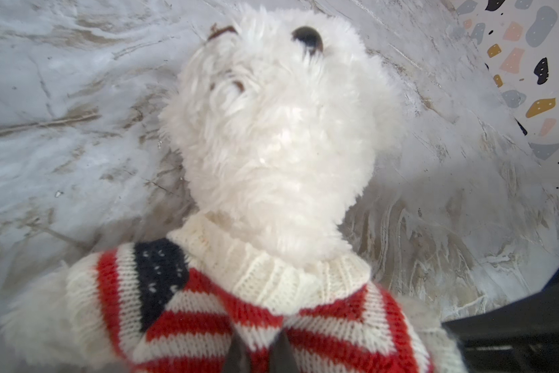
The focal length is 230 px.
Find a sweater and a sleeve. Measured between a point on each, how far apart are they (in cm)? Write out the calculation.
Sweater: at (162, 298), depth ~ 8.5 cm
Sleeve: at (122, 286), depth ~ 8.6 cm
Offset in the image plane ~ 1.6 cm
Depth offset = 8.6 - 8.5 = 0.1 cm
Straight-line distance = sqrt(offset in the image plane**2 + depth offset**2) = sqrt(1.6**2 + 0.1**2) = 1.6 cm
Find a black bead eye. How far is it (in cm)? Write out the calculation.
Pixel: (306, 34)
Opposite edges: (297, 28), (322, 50)
Size in pixels = sqrt((322 - 297)**2 + (50 - 28)**2) = 33 px
Real size ~ 1.4 cm
Distance = focal length * real size / size in pixels = 230 * 1.4 / 33 = 9.8 cm
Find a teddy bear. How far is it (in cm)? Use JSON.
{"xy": [279, 118], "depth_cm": 8.6}
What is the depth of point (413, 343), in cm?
8.1
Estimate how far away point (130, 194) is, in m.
0.145
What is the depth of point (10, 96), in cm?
13.5
